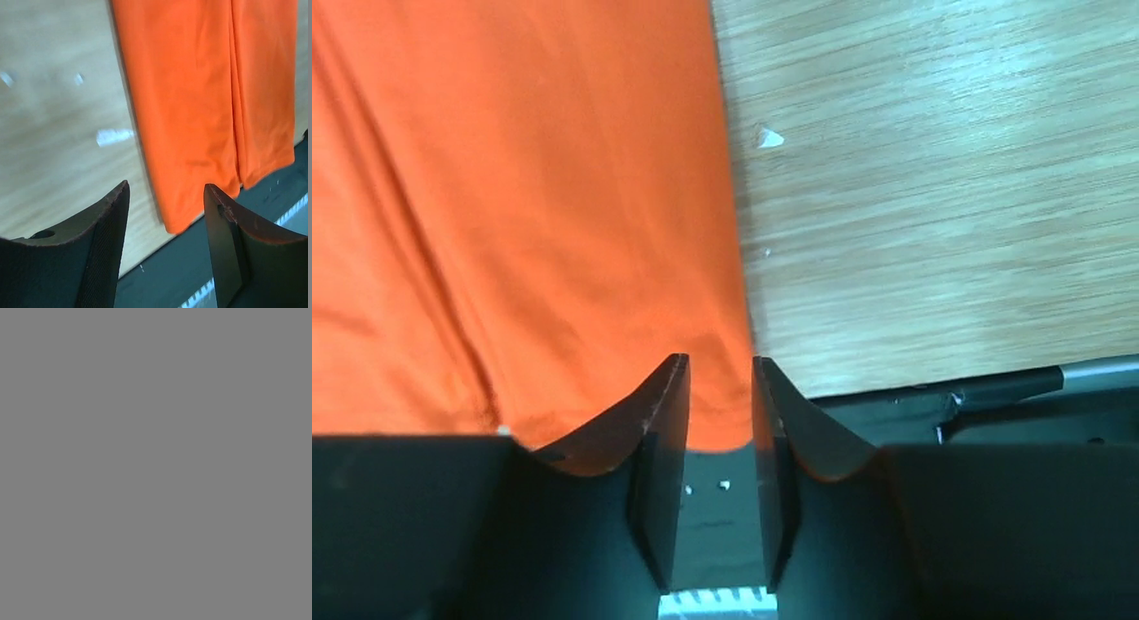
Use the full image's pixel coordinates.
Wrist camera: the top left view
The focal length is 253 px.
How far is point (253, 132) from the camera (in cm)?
31.3
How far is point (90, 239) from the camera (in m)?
0.07
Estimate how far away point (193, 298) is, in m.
0.34
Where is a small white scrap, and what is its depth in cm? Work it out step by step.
Location: (114, 136)
Edges: (96, 138), (134, 135)
Size in the image = sqrt((134 - 96)^2 + (138 - 135)^2) = 38 px
Physical size ≈ 3.4 cm
Depth = focal length * physical size / size in the image = 253 * 3.4 / 38 = 22.6 cm
